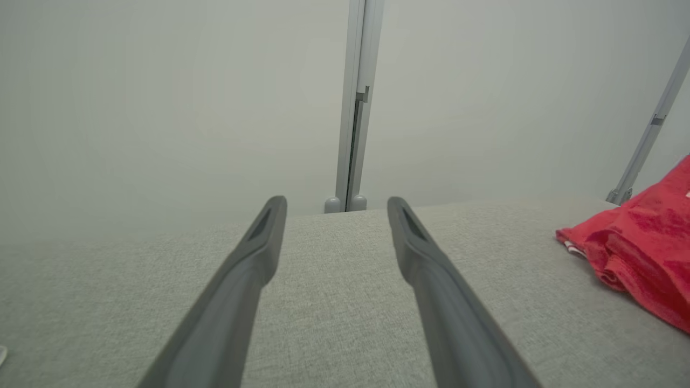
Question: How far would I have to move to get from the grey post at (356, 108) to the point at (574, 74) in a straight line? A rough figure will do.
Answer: Roughly 634 mm in a straight line.

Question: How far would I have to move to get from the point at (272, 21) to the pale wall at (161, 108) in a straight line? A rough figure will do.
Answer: Roughly 252 mm in a straight line.

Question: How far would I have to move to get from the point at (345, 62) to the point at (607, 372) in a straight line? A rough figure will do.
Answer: Roughly 547 mm in a straight line.

